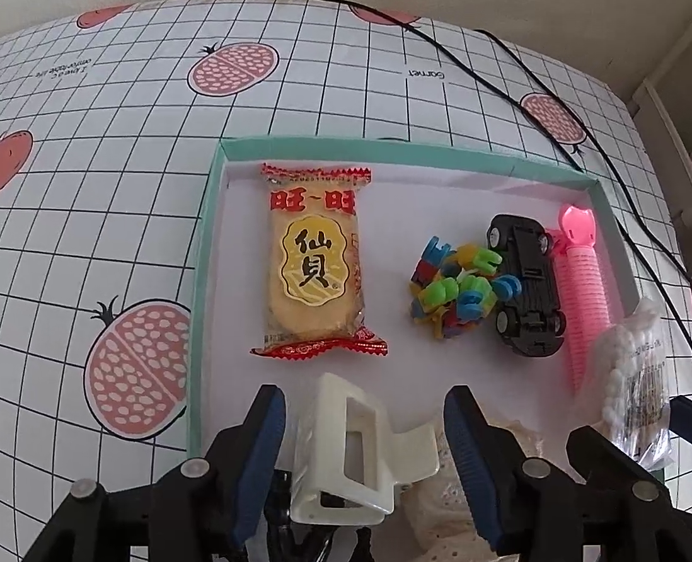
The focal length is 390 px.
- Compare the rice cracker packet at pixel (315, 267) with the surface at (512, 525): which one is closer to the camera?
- The surface at (512, 525)
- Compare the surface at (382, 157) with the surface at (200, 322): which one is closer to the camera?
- The surface at (200, 322)
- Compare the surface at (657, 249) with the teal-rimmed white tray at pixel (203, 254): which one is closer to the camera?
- The teal-rimmed white tray at pixel (203, 254)
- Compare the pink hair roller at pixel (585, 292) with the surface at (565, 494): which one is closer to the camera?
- The surface at (565, 494)
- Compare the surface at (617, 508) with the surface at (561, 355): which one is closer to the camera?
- The surface at (617, 508)
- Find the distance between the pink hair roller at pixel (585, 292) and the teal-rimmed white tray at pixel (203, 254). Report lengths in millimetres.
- 190mm
